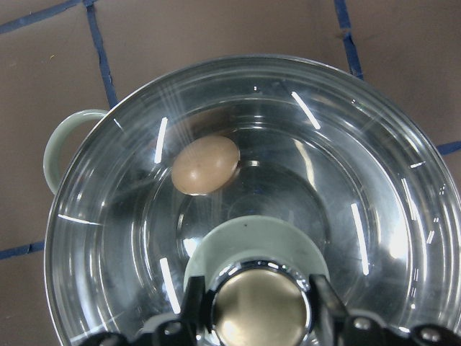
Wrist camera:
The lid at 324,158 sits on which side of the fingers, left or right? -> right
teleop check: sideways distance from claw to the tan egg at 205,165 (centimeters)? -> 3.3 to the left
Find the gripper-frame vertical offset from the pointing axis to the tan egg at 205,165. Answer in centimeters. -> 5.5 up
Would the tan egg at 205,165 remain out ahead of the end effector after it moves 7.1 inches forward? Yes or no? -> No
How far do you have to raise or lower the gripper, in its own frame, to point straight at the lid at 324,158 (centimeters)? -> 6.2 up
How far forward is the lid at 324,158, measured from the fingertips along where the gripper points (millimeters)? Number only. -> 85
